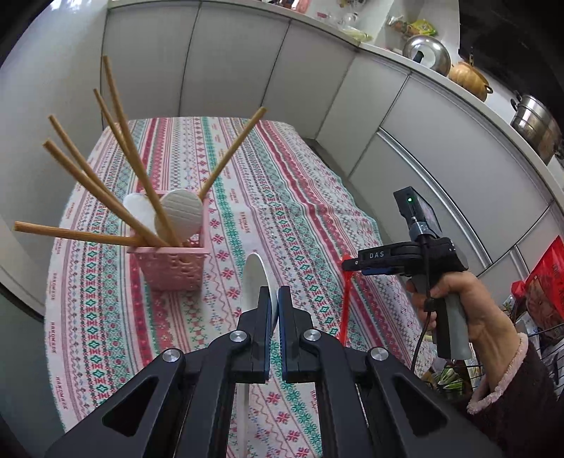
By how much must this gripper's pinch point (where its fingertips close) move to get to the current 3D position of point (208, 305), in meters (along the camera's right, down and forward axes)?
(-0.084, 0.049, 0.121)

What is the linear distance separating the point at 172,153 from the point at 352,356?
1.584 ft

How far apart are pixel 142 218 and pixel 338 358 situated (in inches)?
7.67

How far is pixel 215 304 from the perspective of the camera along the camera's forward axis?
0.839 feet

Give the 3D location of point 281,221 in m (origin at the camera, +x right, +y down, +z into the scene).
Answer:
(0.009, -0.029, 0.375)

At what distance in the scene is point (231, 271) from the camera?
290 mm

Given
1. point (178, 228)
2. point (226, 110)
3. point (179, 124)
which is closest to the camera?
point (178, 228)

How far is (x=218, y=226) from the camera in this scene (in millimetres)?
328

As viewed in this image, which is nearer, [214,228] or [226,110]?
[214,228]

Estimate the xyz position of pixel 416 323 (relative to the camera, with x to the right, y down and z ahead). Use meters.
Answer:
(0.273, 0.165, 0.330)

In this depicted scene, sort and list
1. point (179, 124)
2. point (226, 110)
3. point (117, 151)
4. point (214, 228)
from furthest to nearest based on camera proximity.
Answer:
point (226, 110) > point (179, 124) > point (117, 151) > point (214, 228)

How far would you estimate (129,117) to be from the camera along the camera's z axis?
2.404ft

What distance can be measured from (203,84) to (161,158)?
0.650 metres

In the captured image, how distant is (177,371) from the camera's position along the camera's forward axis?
0.191ft

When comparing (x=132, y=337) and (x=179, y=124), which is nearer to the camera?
(x=132, y=337)

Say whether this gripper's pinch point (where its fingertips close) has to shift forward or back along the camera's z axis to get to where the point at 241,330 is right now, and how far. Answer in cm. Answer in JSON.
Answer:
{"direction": "back", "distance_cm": 4.9}

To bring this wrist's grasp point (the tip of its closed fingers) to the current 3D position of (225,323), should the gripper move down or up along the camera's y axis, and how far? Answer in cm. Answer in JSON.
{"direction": "down", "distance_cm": 6.9}

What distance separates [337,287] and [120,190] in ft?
1.347

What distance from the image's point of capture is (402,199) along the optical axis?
23.9cm

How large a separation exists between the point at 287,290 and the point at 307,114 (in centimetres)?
122.1

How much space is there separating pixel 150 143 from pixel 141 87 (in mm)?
587

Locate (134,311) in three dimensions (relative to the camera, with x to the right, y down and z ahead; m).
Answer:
(-0.170, 0.089, 0.211)

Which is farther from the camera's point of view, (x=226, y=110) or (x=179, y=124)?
(x=226, y=110)

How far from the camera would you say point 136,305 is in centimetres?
21.6

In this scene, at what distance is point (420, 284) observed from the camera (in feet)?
0.703

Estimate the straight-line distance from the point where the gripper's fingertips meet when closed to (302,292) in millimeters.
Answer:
184

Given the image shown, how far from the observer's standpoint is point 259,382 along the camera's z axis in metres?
0.067
